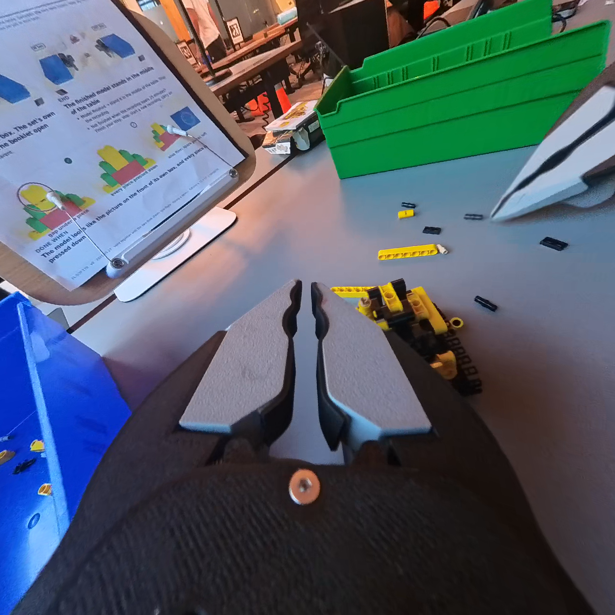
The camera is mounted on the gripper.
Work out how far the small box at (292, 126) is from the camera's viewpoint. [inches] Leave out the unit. 19.8
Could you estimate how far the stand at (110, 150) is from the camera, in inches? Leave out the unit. 11.8
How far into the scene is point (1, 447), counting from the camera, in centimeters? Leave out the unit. 26.4
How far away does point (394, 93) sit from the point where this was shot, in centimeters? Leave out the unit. 30.1
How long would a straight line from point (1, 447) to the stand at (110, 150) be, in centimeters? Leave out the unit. 33.9
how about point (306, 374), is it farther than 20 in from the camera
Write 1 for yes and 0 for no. 0
